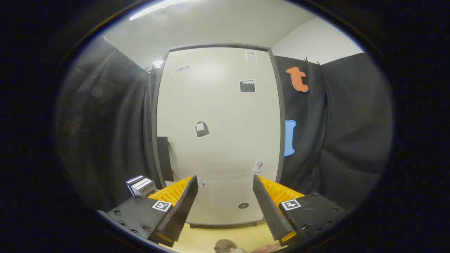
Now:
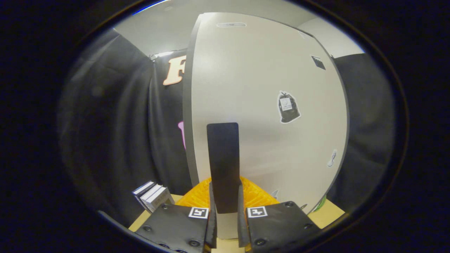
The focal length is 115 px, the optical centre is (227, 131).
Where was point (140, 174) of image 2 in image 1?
[134, 170]
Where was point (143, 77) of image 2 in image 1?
[140, 88]
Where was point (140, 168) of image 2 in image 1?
[134, 165]
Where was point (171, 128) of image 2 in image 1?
hidden
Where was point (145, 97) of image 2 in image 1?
[141, 105]
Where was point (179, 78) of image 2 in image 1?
hidden
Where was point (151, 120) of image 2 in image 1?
[145, 126]
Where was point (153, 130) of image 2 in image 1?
[147, 134]
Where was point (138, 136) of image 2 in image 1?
[134, 139]
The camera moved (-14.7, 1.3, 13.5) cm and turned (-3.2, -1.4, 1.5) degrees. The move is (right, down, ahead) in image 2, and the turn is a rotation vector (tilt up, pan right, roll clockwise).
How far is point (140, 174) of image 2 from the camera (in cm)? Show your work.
In image 1: (134, 170)
Lens distortion: too large to triangulate
Depth ≈ 62.9 cm
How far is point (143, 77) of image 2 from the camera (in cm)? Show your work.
In image 1: (140, 88)
Lens distortion: too large to triangulate
Depth ≈ 68.2 cm
